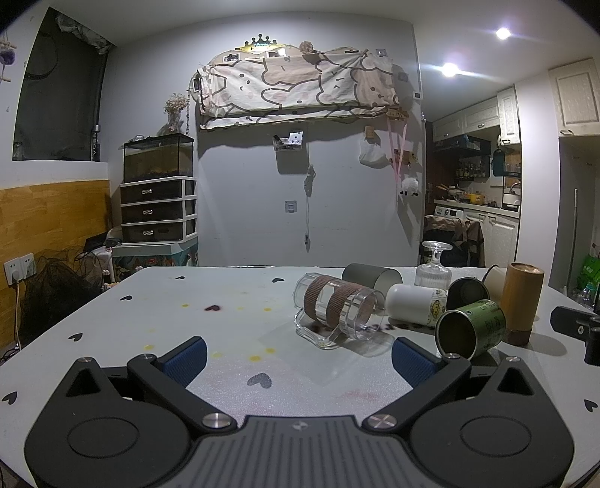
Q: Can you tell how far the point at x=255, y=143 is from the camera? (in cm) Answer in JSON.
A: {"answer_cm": 119.1}
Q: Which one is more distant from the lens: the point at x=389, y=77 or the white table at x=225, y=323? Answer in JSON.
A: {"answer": "point at x=389, y=77"}
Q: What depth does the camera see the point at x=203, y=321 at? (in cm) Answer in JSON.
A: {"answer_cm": 44.4}
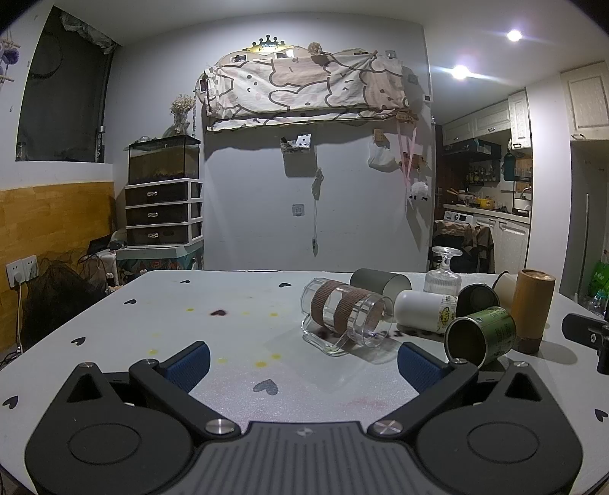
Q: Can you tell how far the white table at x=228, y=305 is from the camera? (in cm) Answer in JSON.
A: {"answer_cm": 52.8}
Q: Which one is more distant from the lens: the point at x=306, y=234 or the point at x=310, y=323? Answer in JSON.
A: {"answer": "point at x=306, y=234"}
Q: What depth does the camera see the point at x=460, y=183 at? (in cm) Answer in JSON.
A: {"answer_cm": 307.9}
